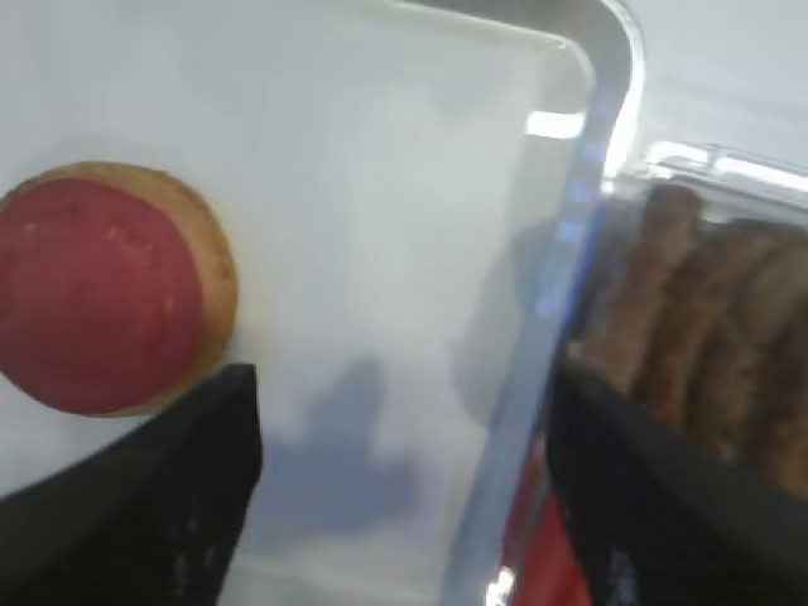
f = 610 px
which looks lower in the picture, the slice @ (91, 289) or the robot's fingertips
the robot's fingertips

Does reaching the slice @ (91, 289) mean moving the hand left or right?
left

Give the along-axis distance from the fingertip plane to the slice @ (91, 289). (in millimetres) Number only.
102

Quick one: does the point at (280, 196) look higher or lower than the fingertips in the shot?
higher

